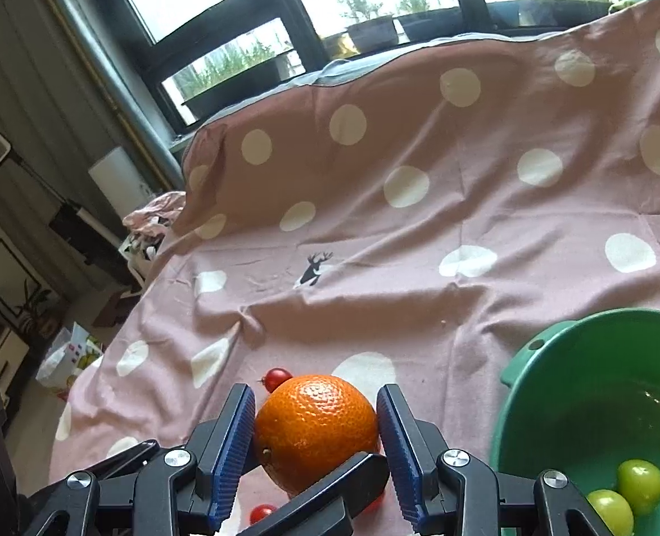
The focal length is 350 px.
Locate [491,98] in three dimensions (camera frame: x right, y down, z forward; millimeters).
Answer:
(248, -267, 447)

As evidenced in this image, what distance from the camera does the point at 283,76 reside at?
1.166 metres

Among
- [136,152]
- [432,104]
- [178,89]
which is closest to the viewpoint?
[432,104]

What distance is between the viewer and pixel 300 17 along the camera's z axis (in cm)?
93.3

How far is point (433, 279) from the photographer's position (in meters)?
0.342

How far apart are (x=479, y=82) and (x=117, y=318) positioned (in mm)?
1661

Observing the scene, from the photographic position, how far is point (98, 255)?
4.046 ft

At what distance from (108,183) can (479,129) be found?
1152 millimetres

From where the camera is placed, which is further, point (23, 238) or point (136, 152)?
point (23, 238)

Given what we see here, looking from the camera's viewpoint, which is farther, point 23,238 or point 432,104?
point 23,238

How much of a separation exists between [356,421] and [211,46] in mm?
1372

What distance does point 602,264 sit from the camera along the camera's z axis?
28.6 centimetres

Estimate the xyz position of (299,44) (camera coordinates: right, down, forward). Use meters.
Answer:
(-0.093, -0.771, 1.010)

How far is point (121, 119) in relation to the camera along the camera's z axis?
40.56 inches

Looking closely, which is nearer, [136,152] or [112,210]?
[136,152]

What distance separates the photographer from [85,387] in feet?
1.518

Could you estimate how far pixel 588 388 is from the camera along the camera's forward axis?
19.5 centimetres

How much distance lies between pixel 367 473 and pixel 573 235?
1.237 feet

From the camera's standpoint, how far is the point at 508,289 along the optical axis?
292mm

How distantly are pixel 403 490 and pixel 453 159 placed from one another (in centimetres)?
47.4

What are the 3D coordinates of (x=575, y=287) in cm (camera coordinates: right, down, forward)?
(24.4, 1.3, 28.1)

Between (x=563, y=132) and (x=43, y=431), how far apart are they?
2.108m

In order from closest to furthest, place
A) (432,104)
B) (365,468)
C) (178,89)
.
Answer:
(365,468), (432,104), (178,89)
